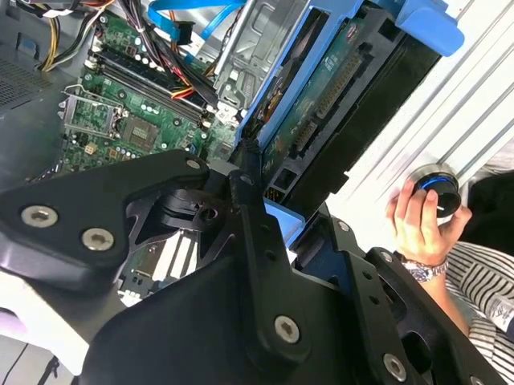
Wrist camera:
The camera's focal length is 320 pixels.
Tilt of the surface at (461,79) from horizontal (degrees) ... 0 deg
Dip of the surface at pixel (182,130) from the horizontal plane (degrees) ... 2 deg
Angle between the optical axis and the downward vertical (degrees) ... 32 deg
